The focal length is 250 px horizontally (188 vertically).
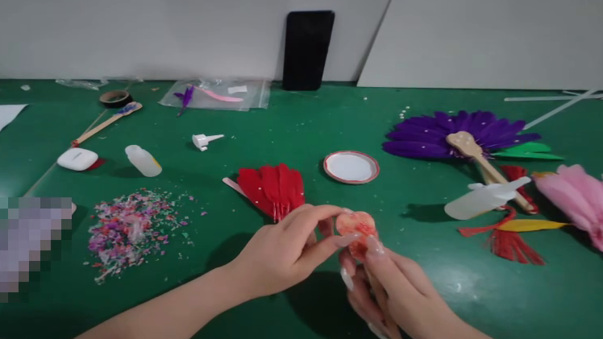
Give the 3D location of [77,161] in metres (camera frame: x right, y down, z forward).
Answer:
(-0.344, -0.017, 0.333)

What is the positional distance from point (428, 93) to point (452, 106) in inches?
2.30

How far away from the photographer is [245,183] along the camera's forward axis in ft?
1.07

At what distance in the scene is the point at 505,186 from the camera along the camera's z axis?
0.974 feet

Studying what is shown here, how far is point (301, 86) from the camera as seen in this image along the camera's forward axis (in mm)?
529

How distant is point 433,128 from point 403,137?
42mm

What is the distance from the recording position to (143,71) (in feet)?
1.65

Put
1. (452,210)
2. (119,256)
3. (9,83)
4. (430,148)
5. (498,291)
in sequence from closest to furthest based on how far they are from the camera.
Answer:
(119,256), (498,291), (452,210), (430,148), (9,83)

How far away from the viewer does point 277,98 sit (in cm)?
51.2

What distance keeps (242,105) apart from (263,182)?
25.2 centimetres

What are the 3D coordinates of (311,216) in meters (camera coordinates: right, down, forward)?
(0.006, 0.051, 0.212)

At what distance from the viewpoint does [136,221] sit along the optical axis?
283mm

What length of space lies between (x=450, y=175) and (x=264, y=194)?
10.44 inches

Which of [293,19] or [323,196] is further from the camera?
[293,19]

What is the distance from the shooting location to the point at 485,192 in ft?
1.01

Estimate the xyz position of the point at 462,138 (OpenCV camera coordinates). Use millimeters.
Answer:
(217, -57, 413)

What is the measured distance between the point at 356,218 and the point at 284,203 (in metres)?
0.12

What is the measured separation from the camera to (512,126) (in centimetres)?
44.6

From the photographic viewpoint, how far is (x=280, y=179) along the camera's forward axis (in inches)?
13.15

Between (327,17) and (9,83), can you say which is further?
(9,83)

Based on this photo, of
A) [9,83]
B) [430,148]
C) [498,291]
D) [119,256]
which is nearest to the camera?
[119,256]

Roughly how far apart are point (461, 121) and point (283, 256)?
390 millimetres

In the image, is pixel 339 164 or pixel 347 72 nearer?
pixel 339 164
